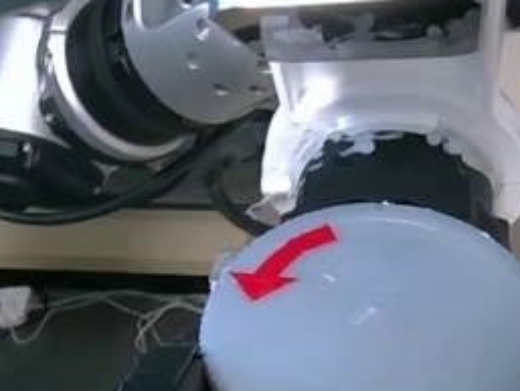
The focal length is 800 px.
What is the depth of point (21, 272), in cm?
145.5
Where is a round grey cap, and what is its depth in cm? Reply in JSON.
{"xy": [377, 337], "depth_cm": 12.0}
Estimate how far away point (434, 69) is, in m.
0.185
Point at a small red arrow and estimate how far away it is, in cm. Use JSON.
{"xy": [270, 278], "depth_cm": 12.9}
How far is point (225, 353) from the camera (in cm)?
12.1
